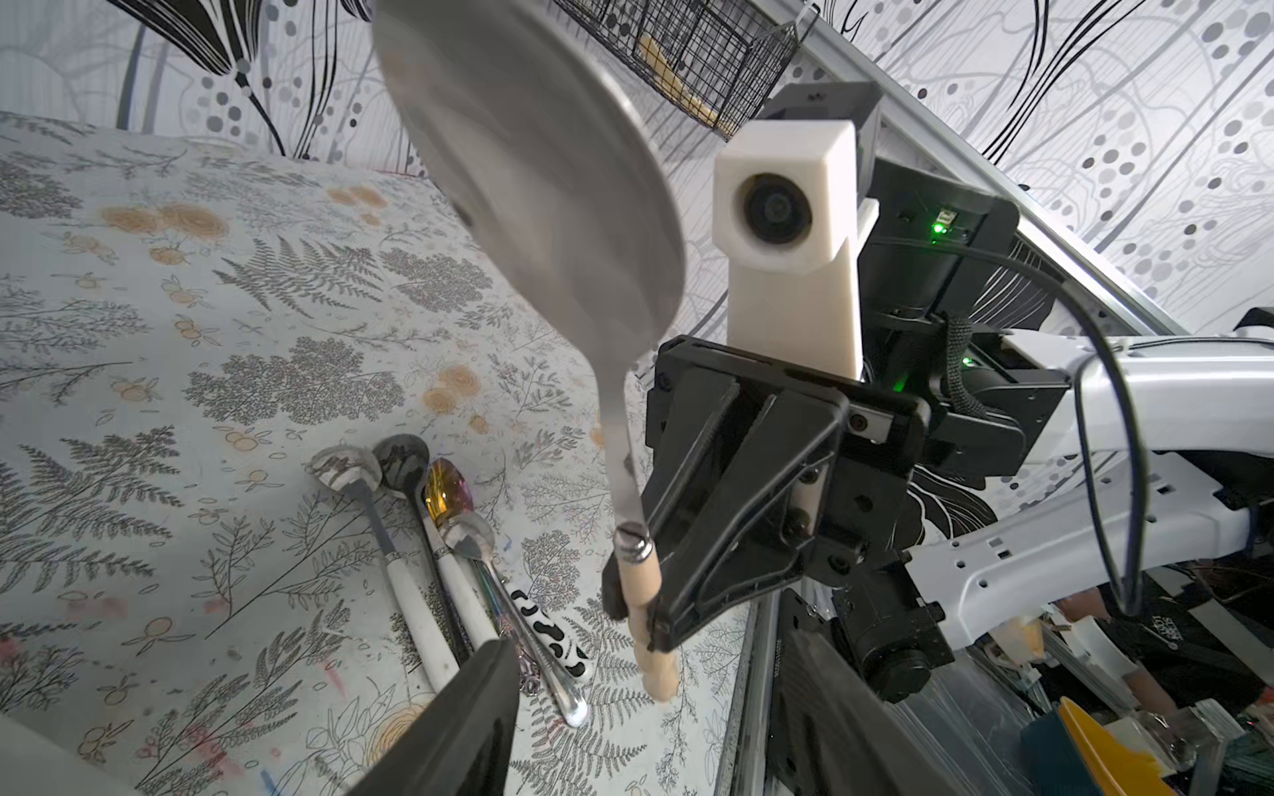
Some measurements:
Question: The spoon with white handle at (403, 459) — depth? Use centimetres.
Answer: 33 centimetres

